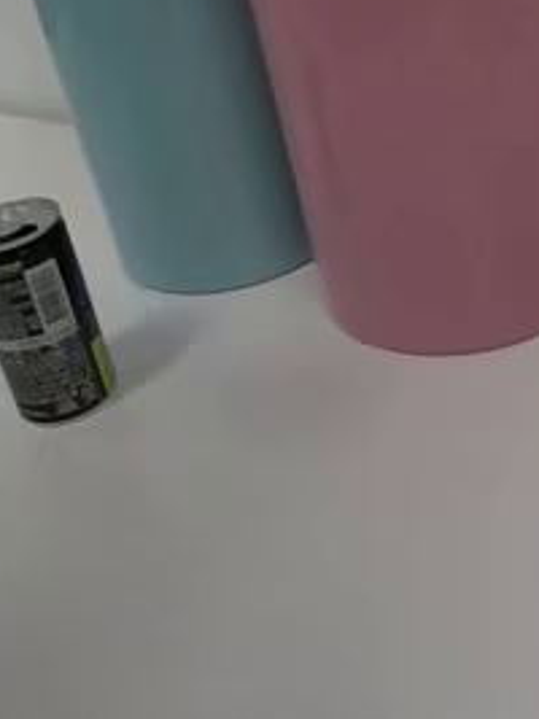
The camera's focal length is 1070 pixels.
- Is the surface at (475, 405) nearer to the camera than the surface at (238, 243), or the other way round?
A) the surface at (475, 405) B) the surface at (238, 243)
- A
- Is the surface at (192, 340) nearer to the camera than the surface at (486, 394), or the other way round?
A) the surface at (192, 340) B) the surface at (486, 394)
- B
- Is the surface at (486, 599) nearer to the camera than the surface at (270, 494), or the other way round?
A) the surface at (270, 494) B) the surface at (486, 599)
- B
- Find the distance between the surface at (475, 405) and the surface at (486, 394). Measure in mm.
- 10 millimetres
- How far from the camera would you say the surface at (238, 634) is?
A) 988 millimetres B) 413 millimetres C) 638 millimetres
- B
